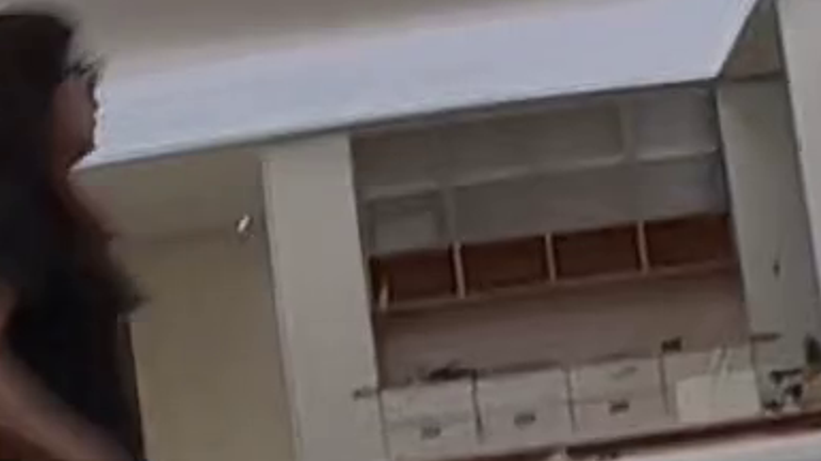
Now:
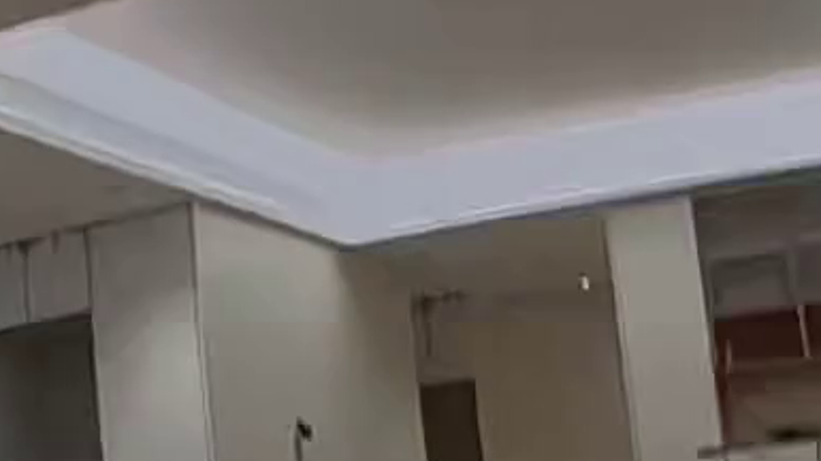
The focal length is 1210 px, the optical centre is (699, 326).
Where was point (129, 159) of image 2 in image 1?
out of view
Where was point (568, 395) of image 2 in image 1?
[222, 337]
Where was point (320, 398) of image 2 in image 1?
out of view
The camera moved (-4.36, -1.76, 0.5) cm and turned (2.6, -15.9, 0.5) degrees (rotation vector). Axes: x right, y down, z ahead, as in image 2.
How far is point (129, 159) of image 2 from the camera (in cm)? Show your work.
In image 1: out of view, so can't triangulate
Estimated depth: about 447.9 cm
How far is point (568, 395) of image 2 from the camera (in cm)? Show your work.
In image 1: (222, 337)
Lens distortion: too large to triangulate
Estimated depth: about 730.6 cm
